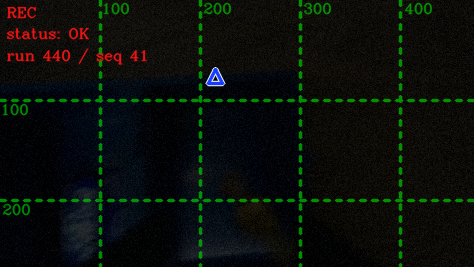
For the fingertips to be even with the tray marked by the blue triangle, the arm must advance 71 mm.
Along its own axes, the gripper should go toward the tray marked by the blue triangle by 14 mm to the left and 36 mm up.
